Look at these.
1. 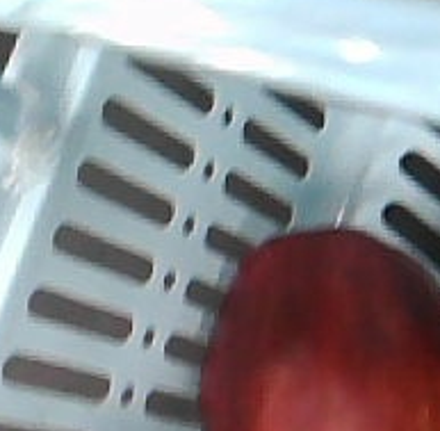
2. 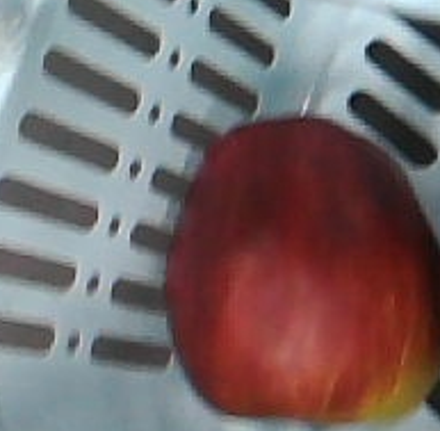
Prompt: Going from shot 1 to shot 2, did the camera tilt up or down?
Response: Down.

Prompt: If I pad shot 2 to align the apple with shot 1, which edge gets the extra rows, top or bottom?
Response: Top.

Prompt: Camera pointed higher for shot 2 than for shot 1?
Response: No.

